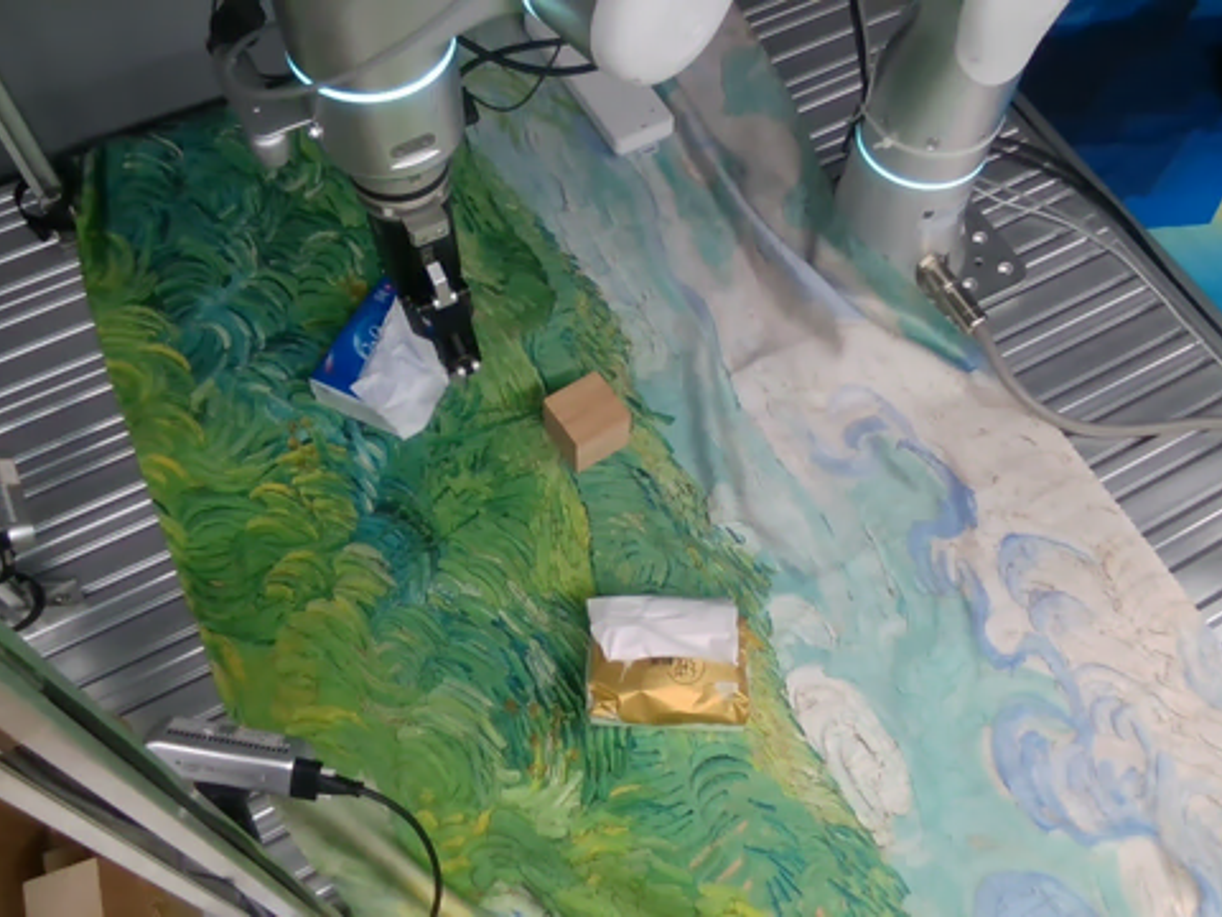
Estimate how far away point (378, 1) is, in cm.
62.4
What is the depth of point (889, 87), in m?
1.019
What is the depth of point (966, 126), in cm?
101.1
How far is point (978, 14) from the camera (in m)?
0.887
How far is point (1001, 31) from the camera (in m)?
0.908
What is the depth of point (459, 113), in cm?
75.0
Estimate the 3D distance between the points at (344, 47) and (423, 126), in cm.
8.1
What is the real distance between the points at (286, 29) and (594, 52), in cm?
17.3
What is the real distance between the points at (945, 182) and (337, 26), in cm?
63.2
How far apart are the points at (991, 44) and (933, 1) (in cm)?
5.7
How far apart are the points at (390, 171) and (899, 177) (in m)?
0.531
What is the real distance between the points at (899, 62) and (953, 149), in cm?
9.3
